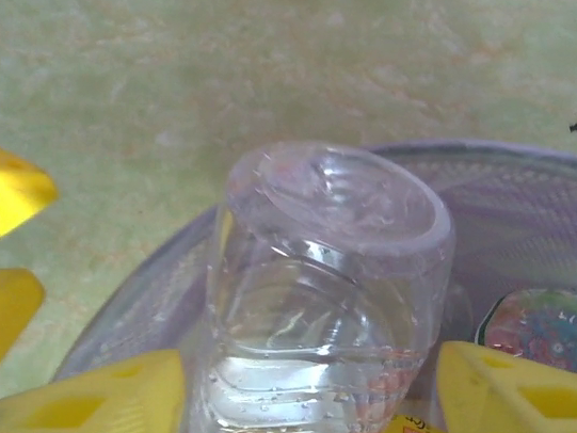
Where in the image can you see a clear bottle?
[326, 265]

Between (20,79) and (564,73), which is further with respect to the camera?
(20,79)

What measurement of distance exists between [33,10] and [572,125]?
69.2cm

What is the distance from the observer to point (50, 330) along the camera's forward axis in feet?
1.438

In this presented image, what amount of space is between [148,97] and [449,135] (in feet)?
1.148

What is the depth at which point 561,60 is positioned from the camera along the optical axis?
0.427 metres

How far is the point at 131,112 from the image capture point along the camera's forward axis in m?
0.498

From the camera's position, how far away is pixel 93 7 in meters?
0.557

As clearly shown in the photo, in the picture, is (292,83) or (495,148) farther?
(292,83)

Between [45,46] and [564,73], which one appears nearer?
[564,73]

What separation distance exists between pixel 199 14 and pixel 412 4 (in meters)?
0.264

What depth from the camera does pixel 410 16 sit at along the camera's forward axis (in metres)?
0.473

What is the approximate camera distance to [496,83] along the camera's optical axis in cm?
43.3

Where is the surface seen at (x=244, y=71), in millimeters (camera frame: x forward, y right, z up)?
(488, -52, 171)

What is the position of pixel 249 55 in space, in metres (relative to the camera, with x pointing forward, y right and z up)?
(0.493, -0.047, 0.193)

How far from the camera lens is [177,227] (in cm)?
44.8

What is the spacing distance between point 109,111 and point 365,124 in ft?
1.008

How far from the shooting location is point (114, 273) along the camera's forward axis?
1.458 feet
